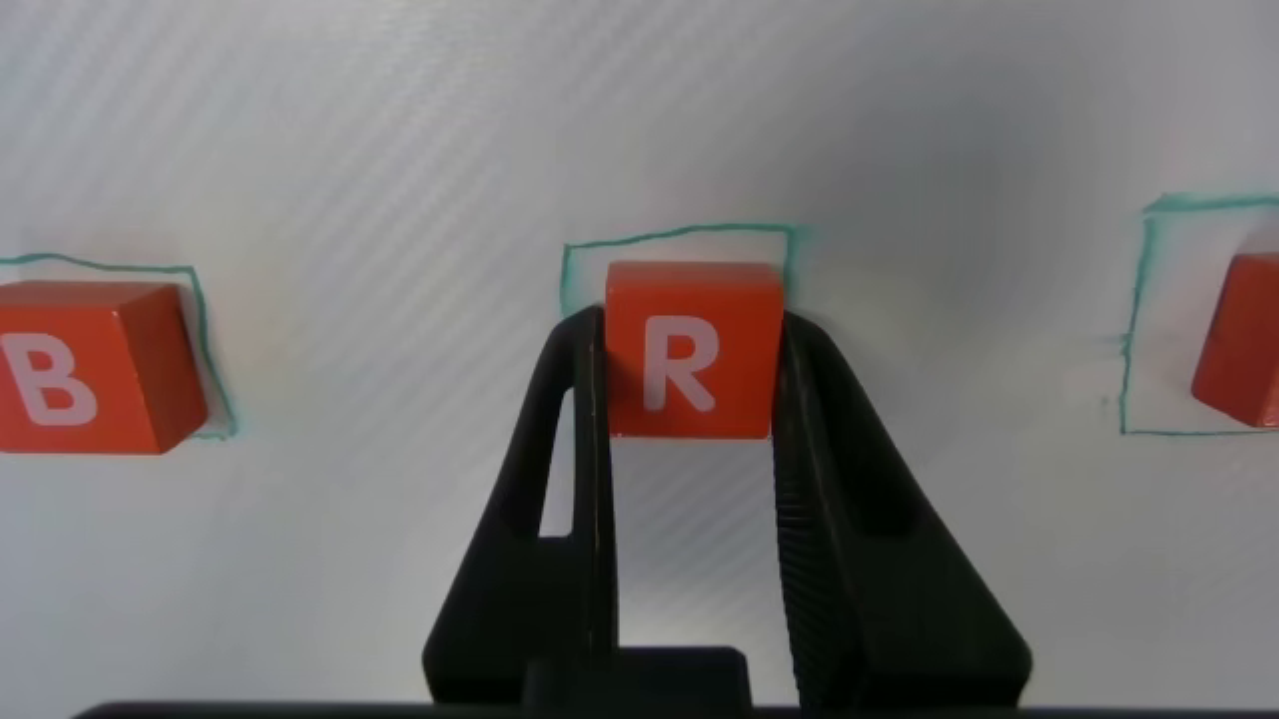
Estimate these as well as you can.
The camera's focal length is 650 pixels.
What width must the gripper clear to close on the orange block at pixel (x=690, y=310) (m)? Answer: About 0.029 m across.
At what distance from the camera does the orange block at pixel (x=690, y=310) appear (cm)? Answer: It's roughly 10.7 cm from the lens.
